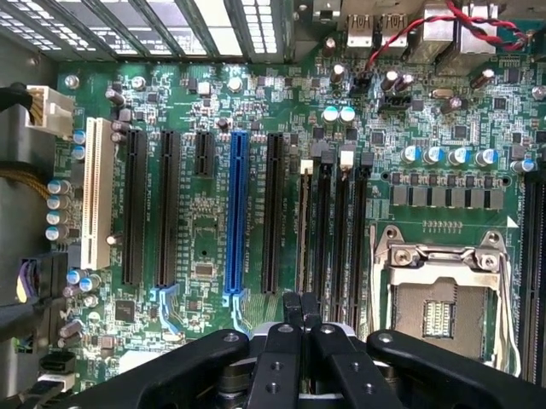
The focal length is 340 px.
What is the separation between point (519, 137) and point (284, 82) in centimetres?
13.4

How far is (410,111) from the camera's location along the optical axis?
189 millimetres

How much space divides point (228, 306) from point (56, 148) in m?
0.141

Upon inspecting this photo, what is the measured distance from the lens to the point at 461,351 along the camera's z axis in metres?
0.184

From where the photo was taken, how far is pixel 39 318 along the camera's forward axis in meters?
0.153

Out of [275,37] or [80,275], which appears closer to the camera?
[275,37]

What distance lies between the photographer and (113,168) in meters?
0.198

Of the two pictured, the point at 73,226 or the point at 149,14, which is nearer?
the point at 149,14

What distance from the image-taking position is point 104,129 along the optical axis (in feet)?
0.612

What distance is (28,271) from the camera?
17.3 cm

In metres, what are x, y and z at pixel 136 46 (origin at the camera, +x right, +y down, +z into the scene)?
(-0.075, -0.089, 0.183)

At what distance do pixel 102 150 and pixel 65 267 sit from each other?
75mm

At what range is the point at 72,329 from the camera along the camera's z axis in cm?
19.5

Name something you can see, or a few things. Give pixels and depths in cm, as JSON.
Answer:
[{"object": "ram", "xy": [304, 227], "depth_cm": 18.8}, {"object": "CPU socket", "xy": [444, 298], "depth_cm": 18.5}]

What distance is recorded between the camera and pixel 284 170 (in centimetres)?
19.3

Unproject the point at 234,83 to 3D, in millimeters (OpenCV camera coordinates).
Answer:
(-22, -73, 194)

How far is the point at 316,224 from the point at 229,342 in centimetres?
10.1
